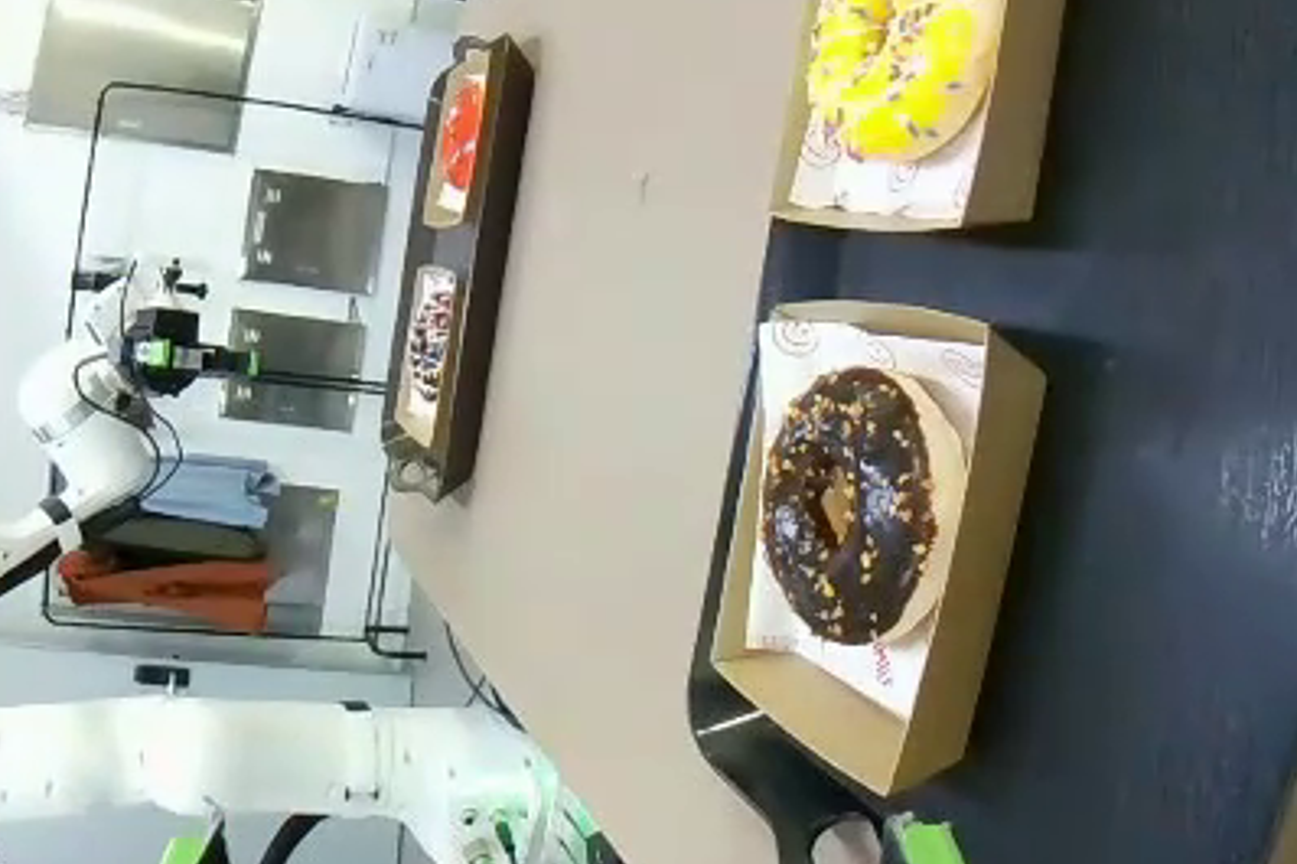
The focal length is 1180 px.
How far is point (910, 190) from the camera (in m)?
0.376
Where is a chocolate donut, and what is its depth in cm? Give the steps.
Location: (865, 464)
Edge pixels: (861, 370), (861, 643)
Span in the image = 643 − 370 = 273 px
True span ≈ 9.0 cm
Depth = focal length × true span / span in the image = 1180 × 9.0 / 273 = 38.9 cm
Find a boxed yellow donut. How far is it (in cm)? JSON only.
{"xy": [914, 125], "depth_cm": 36.0}
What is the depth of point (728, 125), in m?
0.567
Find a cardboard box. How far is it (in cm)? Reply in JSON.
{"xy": [871, 744], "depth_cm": 36.3}
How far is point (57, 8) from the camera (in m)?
3.562
